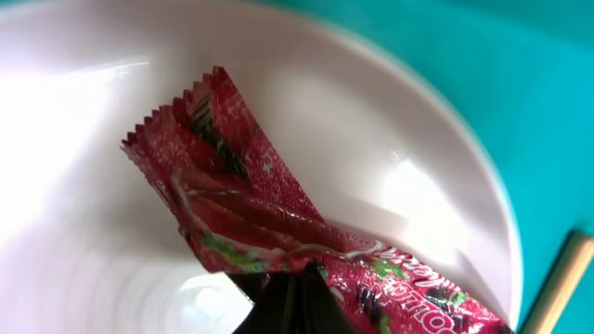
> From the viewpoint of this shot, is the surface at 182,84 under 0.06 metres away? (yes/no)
no
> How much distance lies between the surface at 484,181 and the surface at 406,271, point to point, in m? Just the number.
0.04
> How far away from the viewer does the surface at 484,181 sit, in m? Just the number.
0.10
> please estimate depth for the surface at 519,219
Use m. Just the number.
0.11
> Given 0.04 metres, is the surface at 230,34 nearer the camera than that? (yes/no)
no
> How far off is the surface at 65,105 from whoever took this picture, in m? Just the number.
0.08
